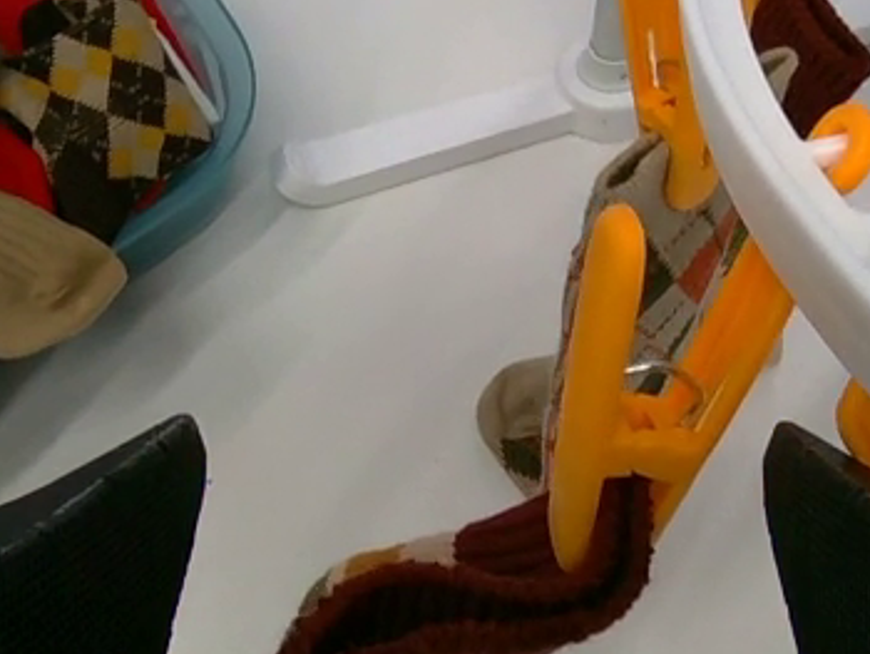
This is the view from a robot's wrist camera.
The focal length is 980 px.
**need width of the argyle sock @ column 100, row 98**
approx. 6.4 centimeters

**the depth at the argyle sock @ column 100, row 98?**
approx. 40.3 centimeters

